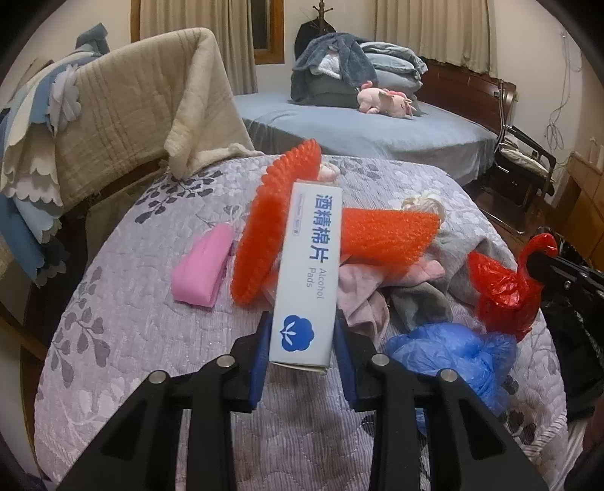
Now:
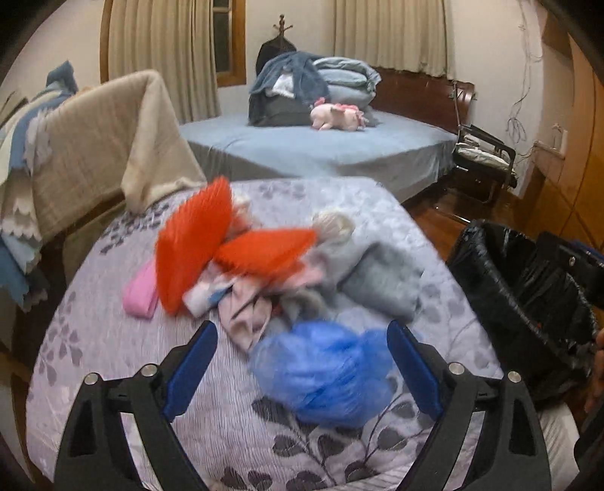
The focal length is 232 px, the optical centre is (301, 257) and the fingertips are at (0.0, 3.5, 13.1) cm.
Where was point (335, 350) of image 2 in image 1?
[471, 356]
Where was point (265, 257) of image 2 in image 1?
[393, 241]
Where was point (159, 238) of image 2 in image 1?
[260, 196]
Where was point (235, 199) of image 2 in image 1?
[321, 168]
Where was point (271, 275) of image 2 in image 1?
[392, 265]
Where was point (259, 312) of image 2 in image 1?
[377, 308]
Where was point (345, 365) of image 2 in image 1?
[484, 373]
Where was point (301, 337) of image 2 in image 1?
[436, 341]
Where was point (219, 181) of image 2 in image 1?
[312, 142]
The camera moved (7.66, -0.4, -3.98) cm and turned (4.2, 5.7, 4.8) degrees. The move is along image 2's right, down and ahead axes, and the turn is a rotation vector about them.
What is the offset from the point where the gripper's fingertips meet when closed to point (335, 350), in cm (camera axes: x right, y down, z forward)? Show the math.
Same point in image 1: (471, 356)
Lens distortion: too large to triangulate
Depth by eye ≈ 15.2 cm
Right of the camera ≈ 2.4 cm
Down from the camera ≈ 6.5 cm
Offset = (right, down, depth) − fingertips = (2.4, 6.5, 15.2) − (0.0, 3.5, 13.1) = (2.4, 3.0, 2.1) cm
Would the fingertips close on that exact spot? no
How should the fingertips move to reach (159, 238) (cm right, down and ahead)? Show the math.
Same point in image 1: (260, 196)
Lens distortion: too large to triangulate
Depth by eye ≈ 15.0 cm
Right of the camera ≈ -10.7 cm
Down from the camera ≈ -1.4 cm
Offset = (right, down, depth) − fingertips = (-10.7, -1.4, 15.0) − (0.0, 3.5, 13.1) = (-10.7, -4.9, 1.9) cm
Would the fingertips close on that exact spot? no
